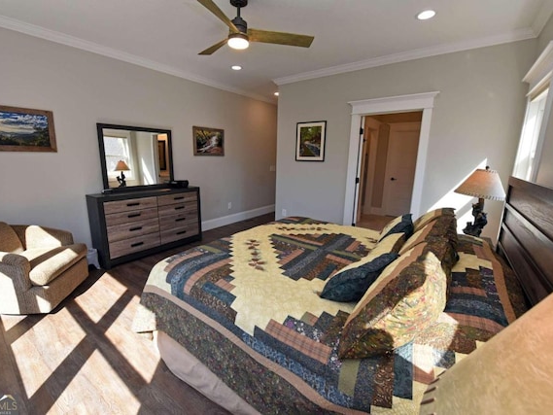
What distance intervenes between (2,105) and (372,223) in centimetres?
582

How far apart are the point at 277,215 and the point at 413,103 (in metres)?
2.68

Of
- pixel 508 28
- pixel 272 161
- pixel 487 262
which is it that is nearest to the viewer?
pixel 487 262

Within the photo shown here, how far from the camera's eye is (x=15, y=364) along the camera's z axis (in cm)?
166

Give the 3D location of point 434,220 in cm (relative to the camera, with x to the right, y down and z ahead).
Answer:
(110, 9, 183)

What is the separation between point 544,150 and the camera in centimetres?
203

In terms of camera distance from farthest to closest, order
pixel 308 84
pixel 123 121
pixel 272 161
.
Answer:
pixel 272 161 → pixel 308 84 → pixel 123 121

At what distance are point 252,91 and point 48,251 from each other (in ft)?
13.9

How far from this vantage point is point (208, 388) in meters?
1.48

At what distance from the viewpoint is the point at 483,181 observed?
7.20ft

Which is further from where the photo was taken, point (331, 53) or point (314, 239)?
point (331, 53)

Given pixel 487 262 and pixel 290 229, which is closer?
pixel 487 262

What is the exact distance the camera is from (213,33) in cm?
273

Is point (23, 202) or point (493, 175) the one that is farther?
point (23, 202)

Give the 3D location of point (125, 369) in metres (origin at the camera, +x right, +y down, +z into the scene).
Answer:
(-1.01, 1.09, 1.67)

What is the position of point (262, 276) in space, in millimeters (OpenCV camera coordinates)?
(-87, 428, 1583)

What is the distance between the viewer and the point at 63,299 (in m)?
2.36

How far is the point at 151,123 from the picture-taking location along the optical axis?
374 cm

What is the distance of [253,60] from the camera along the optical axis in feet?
11.4

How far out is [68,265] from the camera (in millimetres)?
2357

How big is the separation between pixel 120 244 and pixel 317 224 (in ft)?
8.00

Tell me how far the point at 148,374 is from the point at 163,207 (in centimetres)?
234

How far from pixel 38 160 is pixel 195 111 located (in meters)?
2.31
